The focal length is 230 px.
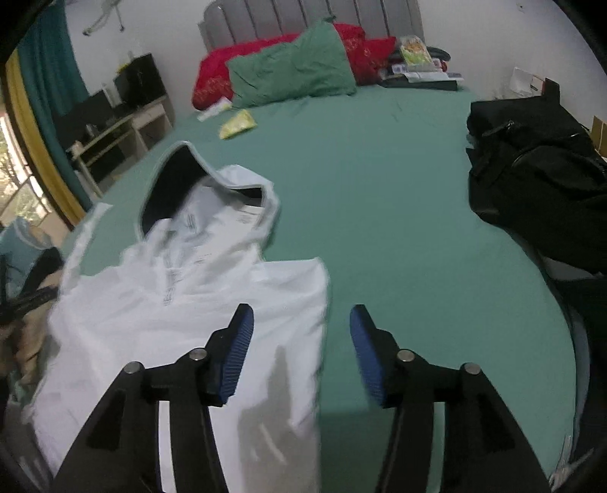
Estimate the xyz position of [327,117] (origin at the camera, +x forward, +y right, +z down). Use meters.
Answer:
(0.526, 0.069, -0.344)

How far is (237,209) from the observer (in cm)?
28.6

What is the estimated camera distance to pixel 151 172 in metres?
0.600

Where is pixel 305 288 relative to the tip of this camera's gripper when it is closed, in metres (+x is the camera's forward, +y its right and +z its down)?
(0.073, 0.003, -0.005)

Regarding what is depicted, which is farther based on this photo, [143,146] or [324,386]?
[143,146]

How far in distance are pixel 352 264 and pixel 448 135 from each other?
379 millimetres

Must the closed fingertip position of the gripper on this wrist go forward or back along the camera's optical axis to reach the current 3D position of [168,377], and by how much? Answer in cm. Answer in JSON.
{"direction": "back", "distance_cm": 6.5}

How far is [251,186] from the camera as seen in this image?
0.270m

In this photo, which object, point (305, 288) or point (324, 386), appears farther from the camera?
point (305, 288)

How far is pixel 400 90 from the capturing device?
67.2 cm

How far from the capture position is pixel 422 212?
0.241 metres

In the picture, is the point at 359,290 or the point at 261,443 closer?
the point at 261,443

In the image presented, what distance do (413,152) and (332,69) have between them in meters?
0.599

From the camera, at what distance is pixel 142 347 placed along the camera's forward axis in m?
0.193

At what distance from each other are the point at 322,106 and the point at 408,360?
729mm

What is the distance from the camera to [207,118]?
961 mm

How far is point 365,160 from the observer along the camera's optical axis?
338 mm

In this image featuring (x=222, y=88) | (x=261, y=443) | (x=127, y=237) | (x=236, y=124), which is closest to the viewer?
(x=261, y=443)

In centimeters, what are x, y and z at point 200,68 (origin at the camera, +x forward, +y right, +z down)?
(101.0, -62.4, -112.8)

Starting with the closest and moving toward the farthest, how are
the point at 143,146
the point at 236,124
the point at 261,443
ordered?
the point at 261,443 < the point at 236,124 < the point at 143,146

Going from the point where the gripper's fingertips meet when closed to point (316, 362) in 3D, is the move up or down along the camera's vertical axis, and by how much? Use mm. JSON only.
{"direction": "down", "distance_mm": 46}

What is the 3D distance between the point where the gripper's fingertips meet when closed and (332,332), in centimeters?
6.0

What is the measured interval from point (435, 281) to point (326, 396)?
13.3 cm

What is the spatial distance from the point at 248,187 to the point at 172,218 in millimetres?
164

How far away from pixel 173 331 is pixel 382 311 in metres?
0.198

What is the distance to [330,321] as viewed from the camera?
183 millimetres

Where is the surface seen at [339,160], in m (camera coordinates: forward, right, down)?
(0.352, 0.062, -0.146)
